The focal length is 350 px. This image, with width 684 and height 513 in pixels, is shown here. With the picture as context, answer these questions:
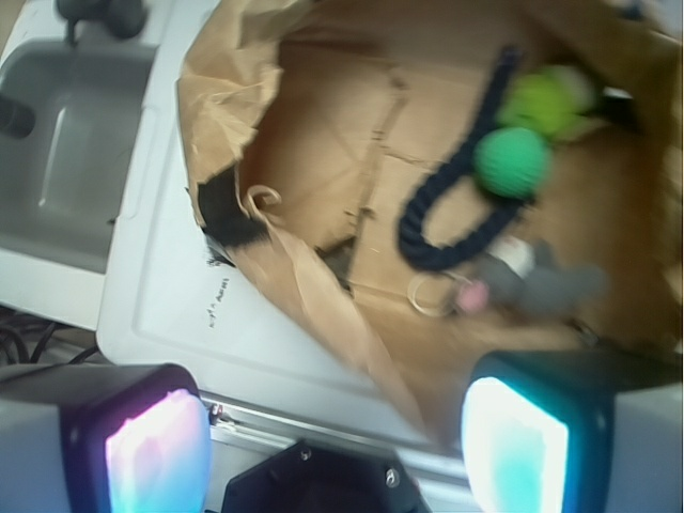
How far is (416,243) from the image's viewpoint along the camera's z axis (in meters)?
0.222

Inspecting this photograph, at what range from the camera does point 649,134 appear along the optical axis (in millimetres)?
188

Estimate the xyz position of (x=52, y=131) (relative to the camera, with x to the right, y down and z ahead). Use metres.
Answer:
(-0.274, -0.131, 0.332)

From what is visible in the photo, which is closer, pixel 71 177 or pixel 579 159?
pixel 579 159

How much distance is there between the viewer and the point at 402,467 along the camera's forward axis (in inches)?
9.20

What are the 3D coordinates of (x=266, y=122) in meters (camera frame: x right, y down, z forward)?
(-0.040, -0.096, 0.241)

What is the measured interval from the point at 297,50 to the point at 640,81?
20.9 centimetres

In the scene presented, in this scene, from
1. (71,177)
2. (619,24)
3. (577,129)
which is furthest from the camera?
(71,177)

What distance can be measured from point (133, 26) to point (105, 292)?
8.19 inches

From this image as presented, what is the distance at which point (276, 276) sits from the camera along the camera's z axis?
0.131m

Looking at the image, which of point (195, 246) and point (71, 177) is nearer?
point (195, 246)

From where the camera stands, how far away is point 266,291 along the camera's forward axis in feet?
0.454

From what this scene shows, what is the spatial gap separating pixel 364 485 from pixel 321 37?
0.305 m

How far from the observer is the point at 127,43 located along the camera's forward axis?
0.271m

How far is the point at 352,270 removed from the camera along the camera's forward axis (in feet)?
0.772

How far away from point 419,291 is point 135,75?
295 mm

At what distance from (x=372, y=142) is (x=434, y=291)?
10.7cm

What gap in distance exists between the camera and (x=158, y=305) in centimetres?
24.9

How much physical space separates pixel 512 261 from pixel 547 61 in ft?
0.465

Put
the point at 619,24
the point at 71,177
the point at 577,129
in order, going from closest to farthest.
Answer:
the point at 619,24 → the point at 577,129 → the point at 71,177

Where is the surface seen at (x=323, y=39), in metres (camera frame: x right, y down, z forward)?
(-0.001, -0.155, 0.239)

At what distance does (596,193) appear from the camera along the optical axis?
0.228 metres

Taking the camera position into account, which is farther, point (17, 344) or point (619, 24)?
point (17, 344)
